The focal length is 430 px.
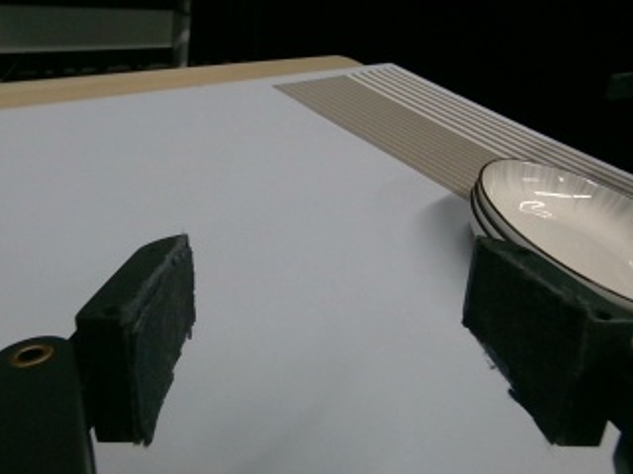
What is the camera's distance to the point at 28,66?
1.653m

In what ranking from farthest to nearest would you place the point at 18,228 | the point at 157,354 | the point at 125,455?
the point at 18,228 → the point at 125,455 → the point at 157,354

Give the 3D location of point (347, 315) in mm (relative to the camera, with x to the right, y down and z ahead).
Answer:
(18, 46, 253)

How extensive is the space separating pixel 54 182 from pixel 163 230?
0.083 m

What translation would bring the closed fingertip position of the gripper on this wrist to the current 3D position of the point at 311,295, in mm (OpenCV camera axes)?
(-7, 27, 143)

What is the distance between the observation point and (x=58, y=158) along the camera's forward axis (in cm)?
29.5

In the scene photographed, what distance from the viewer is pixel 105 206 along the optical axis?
0.881 feet

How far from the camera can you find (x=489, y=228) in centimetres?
30.1

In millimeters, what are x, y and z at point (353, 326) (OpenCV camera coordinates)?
(20, 51, 246)

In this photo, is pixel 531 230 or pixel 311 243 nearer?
pixel 311 243

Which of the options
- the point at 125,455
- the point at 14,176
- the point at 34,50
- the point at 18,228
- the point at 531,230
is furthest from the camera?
the point at 34,50

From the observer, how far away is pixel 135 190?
0.290 metres

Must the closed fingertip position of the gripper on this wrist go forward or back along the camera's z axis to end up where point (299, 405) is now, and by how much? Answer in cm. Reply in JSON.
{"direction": "forward", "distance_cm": 8.3}

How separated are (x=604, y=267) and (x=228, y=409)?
315 mm

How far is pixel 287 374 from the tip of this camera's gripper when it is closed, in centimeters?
11.3

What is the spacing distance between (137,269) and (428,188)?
35.9cm

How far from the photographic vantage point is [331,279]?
27.4 centimetres

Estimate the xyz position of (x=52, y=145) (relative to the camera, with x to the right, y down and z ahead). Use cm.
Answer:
(-19.5, -6.8, 30.5)

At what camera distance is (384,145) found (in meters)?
0.459

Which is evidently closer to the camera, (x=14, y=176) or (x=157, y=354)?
(x=157, y=354)

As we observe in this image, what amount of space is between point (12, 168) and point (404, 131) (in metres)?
0.388

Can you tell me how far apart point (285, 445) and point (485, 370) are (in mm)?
128

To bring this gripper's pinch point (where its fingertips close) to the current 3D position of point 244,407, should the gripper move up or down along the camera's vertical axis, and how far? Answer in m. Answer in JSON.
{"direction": "down", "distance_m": 0.068}

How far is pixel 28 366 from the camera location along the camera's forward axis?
5.9cm

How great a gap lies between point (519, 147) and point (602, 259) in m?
0.241

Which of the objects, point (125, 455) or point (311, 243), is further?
point (311, 243)

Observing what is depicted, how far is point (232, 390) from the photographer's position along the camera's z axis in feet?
0.635
